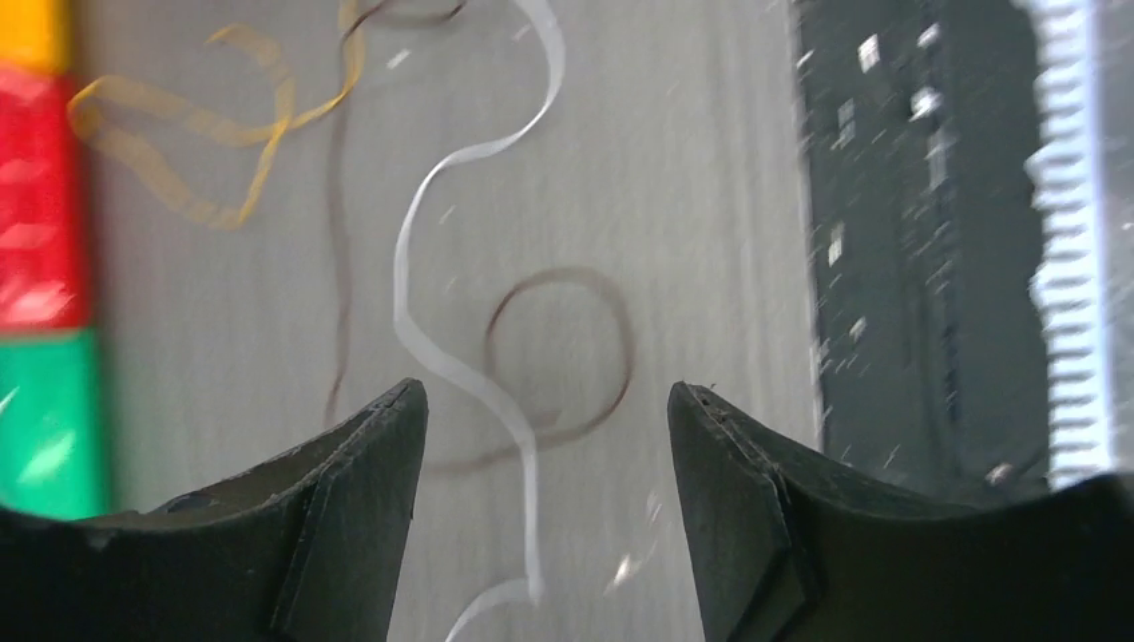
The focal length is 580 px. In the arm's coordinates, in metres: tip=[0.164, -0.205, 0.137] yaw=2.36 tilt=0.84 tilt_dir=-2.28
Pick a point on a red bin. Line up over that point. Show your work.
Red bin: at (44, 294)
Where the gripper would land: (580, 349)
Offset right in the image ≈ -0.246 m
Offset up in the image ≈ 0.025 m
Image right, in the arm's axes = (cos(yaw), sin(yaw)) = (cos(2.36), sin(2.36)) = (-0.710, 0.704)
Image up, in the arm's axes = (-sin(yaw), cos(yaw)) = (-0.704, -0.710)
Move = offset right × image right + offset up × image up = -0.246 × (-0.710, 0.704) + 0.025 × (-0.704, -0.710) = (0.157, -0.191) m
Target = tip + move = (0.164, -0.205) + (0.157, -0.191) = (0.321, -0.396) m
Length of the move = √(0.157² + (-0.191)²) = 0.247 m
Lined up already (within 0.02 m)? 0.247 ≥ 0.02, so no
